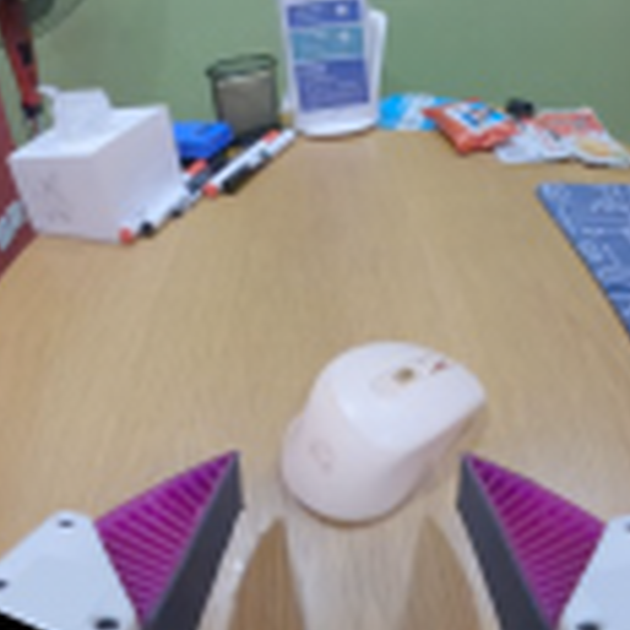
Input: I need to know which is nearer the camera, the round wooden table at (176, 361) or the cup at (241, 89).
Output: round wooden table
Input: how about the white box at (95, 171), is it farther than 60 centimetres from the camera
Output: no
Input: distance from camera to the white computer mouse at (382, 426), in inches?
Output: 7.9
